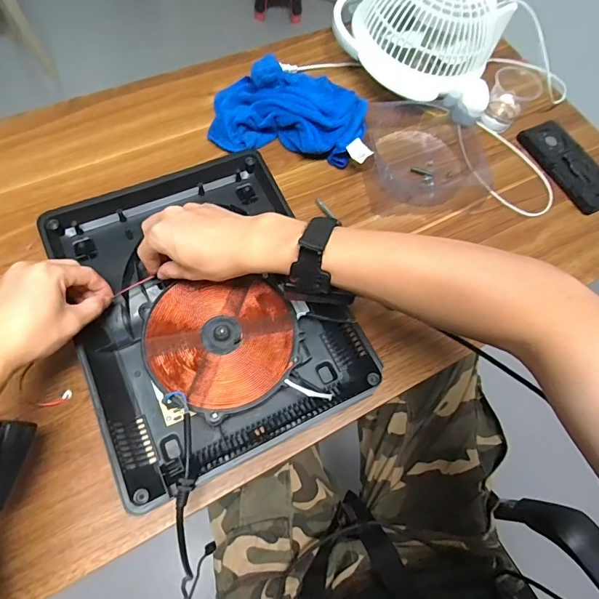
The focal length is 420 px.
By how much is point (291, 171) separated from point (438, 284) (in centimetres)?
36.3

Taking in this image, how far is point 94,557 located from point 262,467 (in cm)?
17.6

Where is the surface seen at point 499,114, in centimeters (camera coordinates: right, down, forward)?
(33.3, -30.9, 70.0)

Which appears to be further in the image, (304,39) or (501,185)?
(304,39)

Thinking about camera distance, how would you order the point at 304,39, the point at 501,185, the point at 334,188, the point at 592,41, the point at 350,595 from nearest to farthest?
1. the point at 350,595
2. the point at 334,188
3. the point at 501,185
4. the point at 304,39
5. the point at 592,41

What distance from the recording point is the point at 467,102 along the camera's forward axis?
654mm

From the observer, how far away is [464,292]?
310 millimetres

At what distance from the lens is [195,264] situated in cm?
38.3

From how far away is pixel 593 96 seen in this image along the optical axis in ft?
3.007

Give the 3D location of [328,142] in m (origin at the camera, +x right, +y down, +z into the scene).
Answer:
(0.041, -0.219, 0.587)

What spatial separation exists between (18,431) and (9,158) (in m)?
0.417

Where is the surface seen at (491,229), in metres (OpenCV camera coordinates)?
(0.293, -0.107, 0.641)

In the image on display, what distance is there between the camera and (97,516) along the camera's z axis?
0.413m

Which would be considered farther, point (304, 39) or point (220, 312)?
point (304, 39)

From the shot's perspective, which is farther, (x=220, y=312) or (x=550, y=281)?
(x=220, y=312)

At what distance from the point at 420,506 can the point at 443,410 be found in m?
0.130

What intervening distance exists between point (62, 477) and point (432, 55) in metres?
0.725

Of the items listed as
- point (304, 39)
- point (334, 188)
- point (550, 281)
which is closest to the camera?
point (550, 281)

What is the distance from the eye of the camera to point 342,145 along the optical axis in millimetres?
585

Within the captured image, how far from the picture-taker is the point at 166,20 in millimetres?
2240

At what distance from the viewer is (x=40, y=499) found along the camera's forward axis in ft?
1.361

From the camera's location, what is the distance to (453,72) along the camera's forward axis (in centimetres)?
66.8

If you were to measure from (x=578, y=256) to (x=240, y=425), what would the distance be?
1.685 ft
